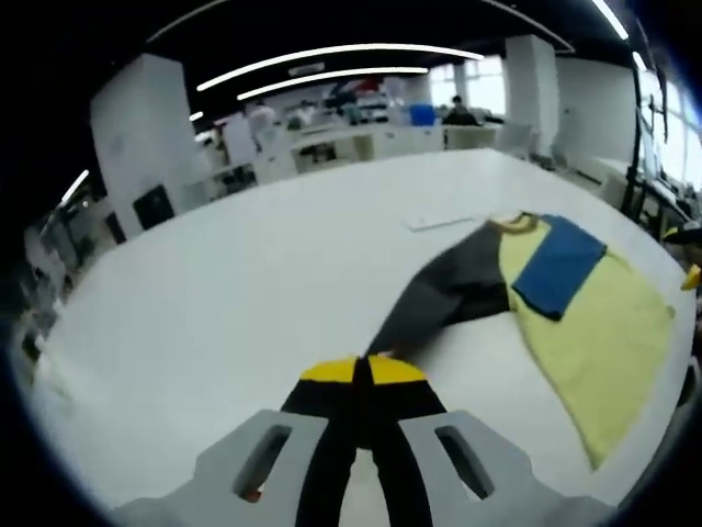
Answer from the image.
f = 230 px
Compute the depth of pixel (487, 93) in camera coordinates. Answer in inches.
145.0 in

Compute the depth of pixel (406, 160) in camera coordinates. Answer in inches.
34.0 in

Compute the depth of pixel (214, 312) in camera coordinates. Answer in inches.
12.3 in

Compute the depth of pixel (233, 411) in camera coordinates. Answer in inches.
7.2 in

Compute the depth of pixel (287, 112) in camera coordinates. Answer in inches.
192.8 in

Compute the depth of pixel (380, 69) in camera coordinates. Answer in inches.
185.1 in

